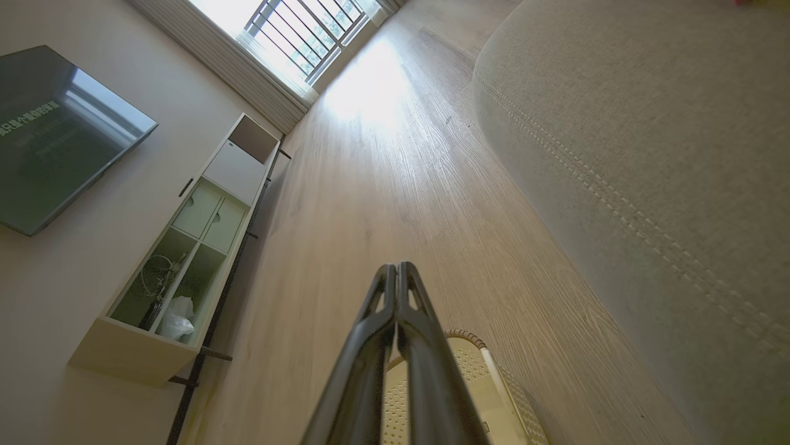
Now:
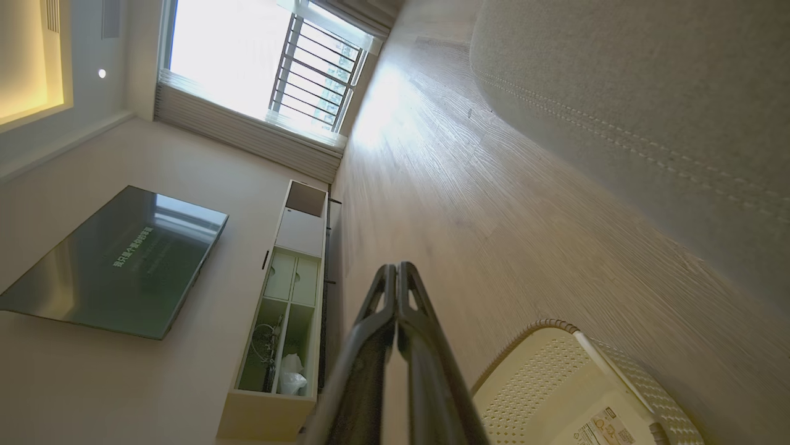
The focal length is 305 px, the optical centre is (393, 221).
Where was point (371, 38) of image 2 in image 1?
[378, 7]
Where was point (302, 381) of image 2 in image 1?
[189, 328]
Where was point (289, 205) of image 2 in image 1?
[232, 139]
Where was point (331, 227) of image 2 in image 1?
[272, 179]
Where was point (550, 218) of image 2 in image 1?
[486, 240]
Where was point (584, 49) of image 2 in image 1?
[593, 94]
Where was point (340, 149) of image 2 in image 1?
[308, 104]
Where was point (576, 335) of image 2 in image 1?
[483, 351]
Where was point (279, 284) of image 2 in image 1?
[193, 219]
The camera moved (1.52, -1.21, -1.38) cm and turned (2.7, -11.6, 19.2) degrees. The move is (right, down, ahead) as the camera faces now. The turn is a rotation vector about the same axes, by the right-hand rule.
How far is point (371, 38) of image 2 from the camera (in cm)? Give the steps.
Match in image 1: (378, 7)
Lens distortion: small
Corrected for the turn = (378, 7) rotated by (-2.7, 11.6, -19.2) degrees = (374, 36)
Shift in x = 374 − 371 = 3 px, too small to triangulate
Depth ≈ 290.2 cm
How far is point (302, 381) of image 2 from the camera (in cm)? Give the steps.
Match in image 1: (189, 328)
Lens distortion: small
Corrected for the turn = (189, 328) rotated by (-2.7, 11.6, -19.2) degrees = (308, 381)
Shift in x = 308 − 302 = 6 px, too small to triangulate
Depth ≈ 129.9 cm
